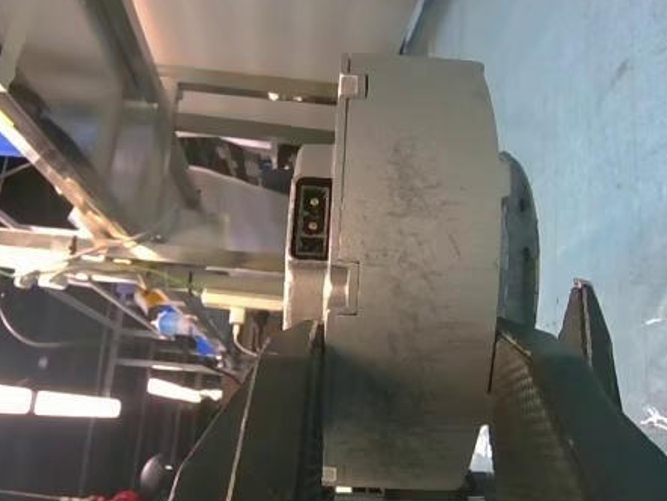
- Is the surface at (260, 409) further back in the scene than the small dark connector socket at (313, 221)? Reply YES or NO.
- NO.
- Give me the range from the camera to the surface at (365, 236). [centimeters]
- 9.2 centimeters.
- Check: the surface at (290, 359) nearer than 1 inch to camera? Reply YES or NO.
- NO.
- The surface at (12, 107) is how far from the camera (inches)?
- 21.6 inches.
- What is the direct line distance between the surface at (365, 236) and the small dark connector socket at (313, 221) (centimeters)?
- 1.7 centimeters.
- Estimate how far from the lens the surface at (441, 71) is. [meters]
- 0.107 meters.
